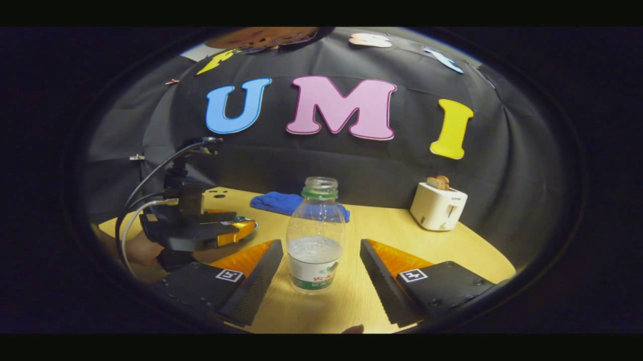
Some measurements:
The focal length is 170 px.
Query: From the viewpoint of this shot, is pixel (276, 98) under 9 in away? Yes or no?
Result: No
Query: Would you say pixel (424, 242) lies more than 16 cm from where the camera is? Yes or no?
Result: Yes
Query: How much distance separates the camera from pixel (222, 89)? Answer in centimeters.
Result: I'd say 51.5 cm.
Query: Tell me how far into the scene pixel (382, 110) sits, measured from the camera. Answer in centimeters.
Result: 53.4 cm or so.
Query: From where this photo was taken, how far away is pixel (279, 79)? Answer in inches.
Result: Roughly 20.6 in from the viewpoint.
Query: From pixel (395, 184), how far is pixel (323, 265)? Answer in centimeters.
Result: ~59.6 cm
